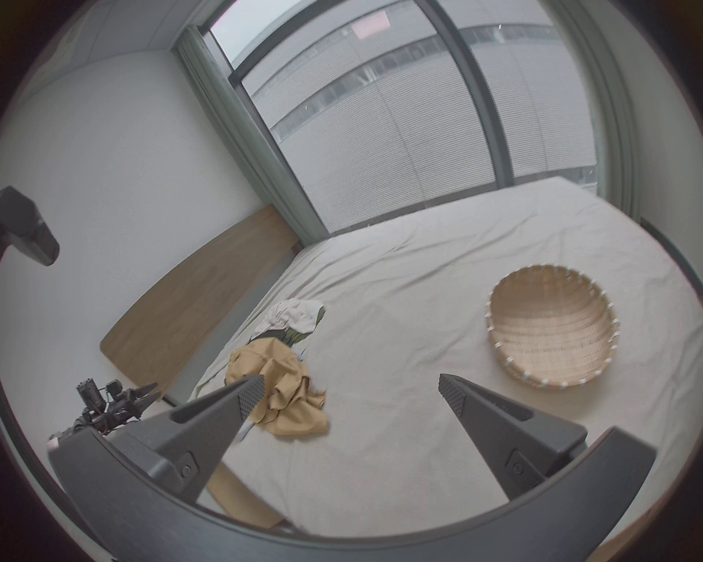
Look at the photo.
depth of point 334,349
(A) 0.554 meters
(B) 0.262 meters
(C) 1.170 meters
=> (A) 0.554 meters
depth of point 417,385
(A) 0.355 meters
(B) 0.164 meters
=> (A) 0.355 meters
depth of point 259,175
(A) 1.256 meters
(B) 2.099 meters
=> (A) 1.256 meters
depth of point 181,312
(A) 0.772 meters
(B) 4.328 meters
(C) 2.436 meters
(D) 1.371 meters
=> (A) 0.772 meters
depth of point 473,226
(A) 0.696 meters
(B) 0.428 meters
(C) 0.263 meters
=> (A) 0.696 meters
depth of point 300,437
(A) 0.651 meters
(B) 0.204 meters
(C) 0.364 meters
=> (C) 0.364 meters
